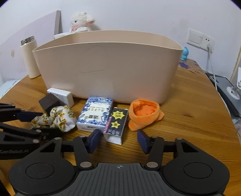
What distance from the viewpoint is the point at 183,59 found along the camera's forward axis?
453 millimetres

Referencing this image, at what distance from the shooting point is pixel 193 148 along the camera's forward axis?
0.227ft

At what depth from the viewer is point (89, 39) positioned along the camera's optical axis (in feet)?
0.981

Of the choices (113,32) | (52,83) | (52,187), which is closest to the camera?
(52,187)

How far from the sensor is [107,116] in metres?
0.167

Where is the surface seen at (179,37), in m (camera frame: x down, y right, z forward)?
(-0.358, 0.311, 0.449)

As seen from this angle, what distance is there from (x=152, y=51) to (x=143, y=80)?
0.049 m

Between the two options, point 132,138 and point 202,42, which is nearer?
point 132,138

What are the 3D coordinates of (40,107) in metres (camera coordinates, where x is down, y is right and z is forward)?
(0.003, -0.177, 0.208)

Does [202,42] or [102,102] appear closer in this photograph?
[102,102]

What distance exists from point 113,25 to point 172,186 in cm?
66.9

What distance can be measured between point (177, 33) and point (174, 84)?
0.383 metres

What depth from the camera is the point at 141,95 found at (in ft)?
0.611

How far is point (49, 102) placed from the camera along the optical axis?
0.172 m

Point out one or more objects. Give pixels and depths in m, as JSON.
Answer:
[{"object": "rolled orange sock", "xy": [143, 114], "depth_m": 0.173}, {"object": "blue-and-white tissue pack", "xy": [94, 113], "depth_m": 0.170}]

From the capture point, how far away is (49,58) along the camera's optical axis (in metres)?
0.152

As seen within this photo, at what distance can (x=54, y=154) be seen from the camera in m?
0.062
